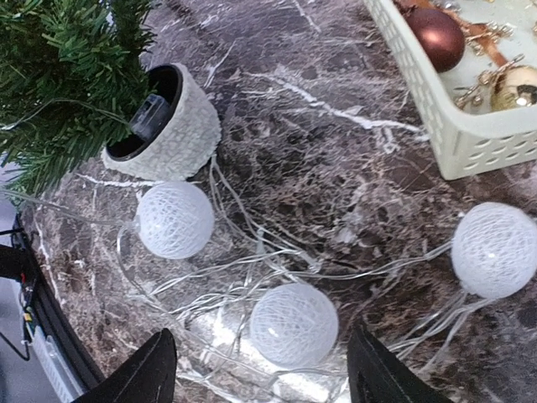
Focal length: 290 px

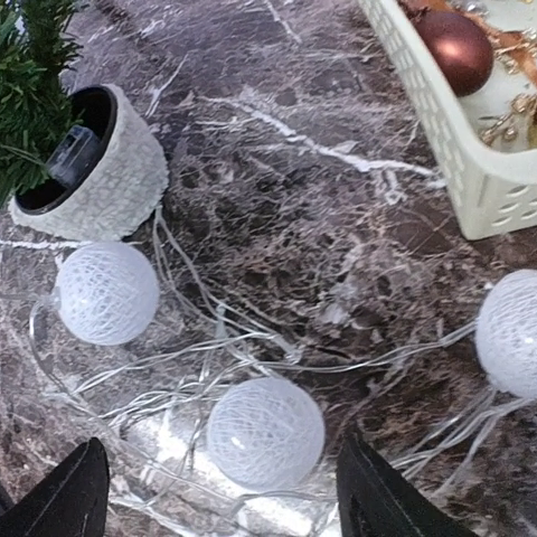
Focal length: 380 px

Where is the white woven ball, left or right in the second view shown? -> right
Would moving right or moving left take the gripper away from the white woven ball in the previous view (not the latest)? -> left
